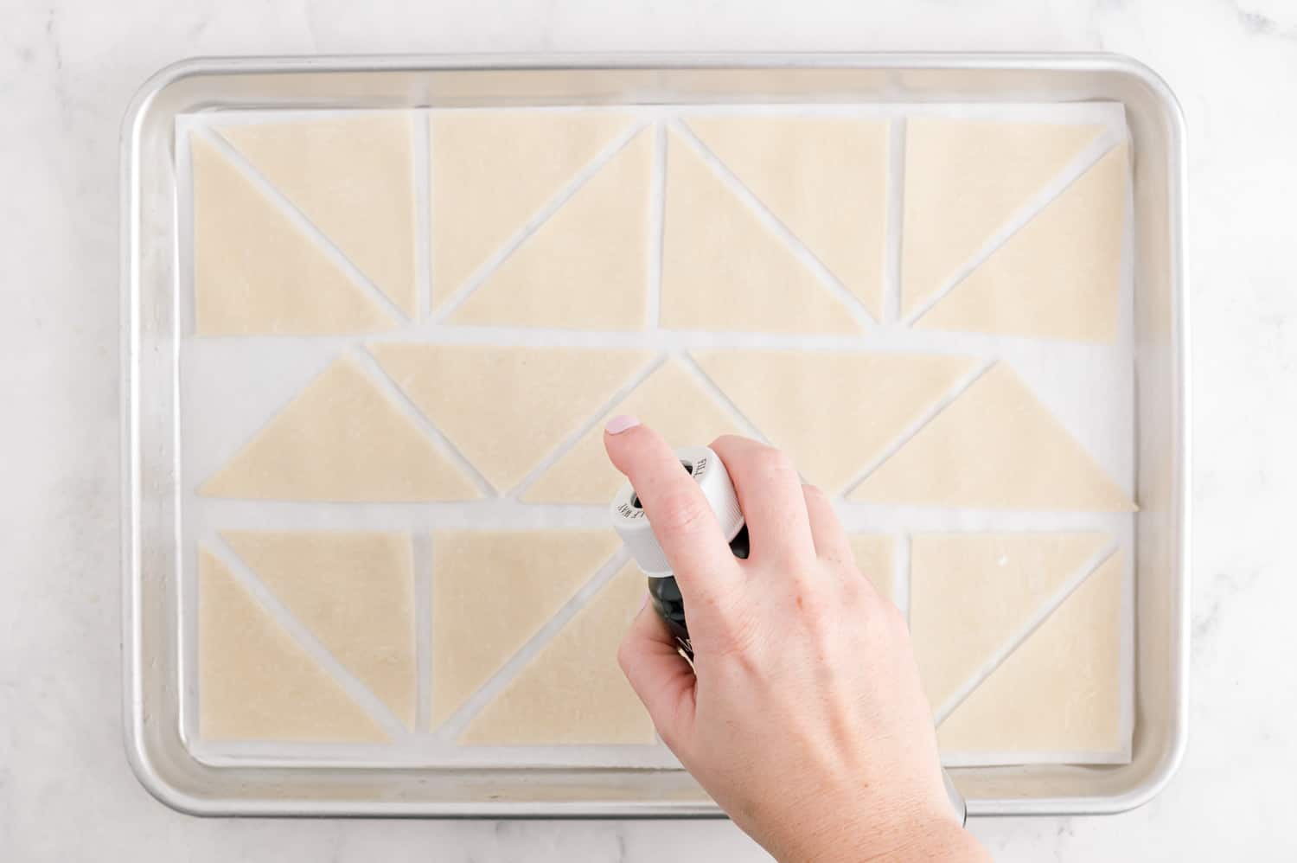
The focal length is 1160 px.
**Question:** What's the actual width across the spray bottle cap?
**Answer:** 1.7 inches

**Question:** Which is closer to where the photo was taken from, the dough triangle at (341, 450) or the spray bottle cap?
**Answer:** The spray bottle cap

